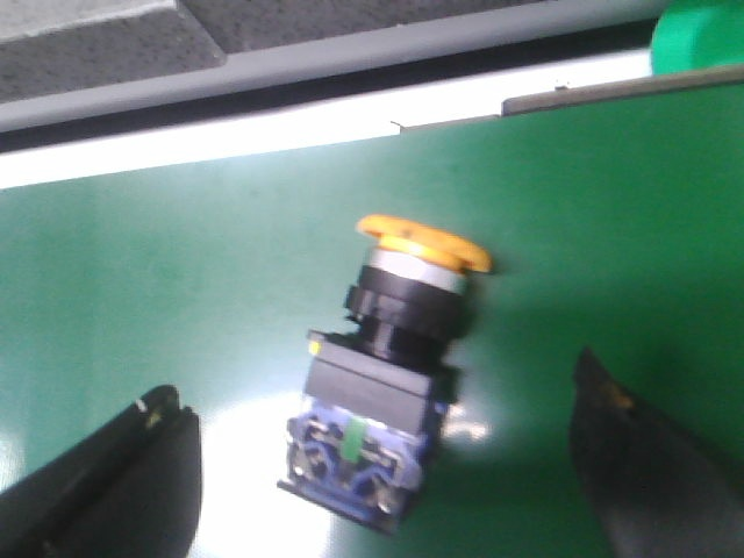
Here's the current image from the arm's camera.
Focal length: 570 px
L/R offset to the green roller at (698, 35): Right by 4.5 in.
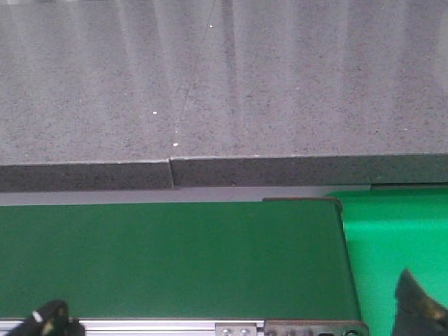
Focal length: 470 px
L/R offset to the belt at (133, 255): Left by 3.6 in.
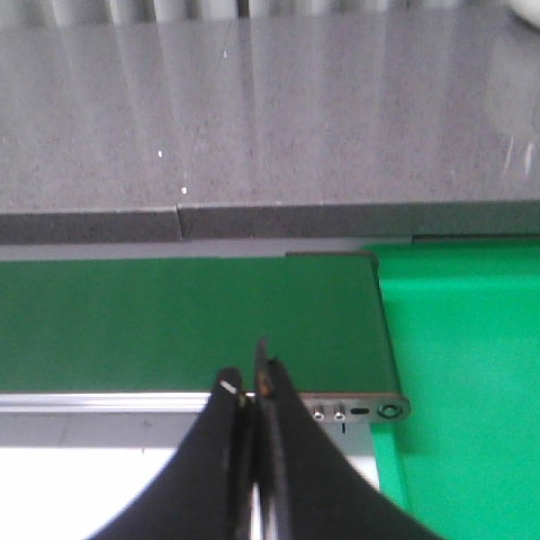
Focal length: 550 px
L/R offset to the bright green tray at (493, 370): Right by 8.0 in.
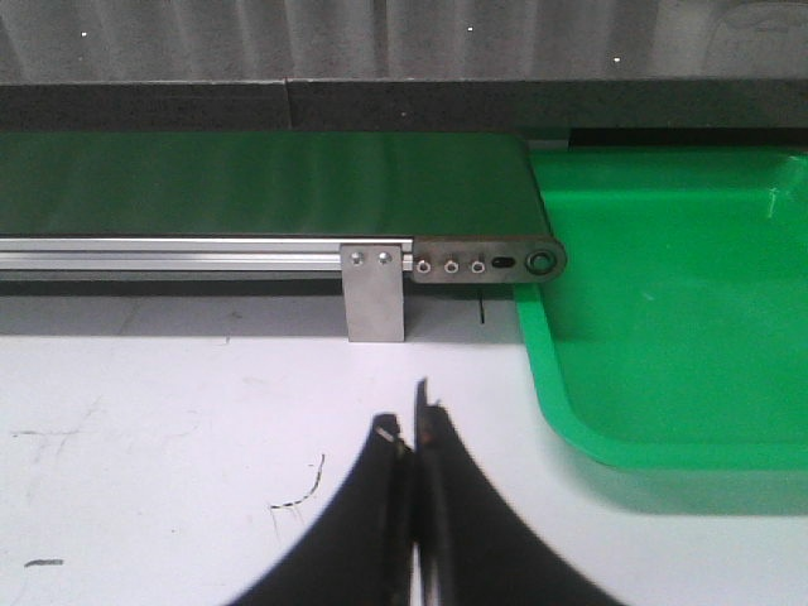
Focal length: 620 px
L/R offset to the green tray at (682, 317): Right by 6.5 in.
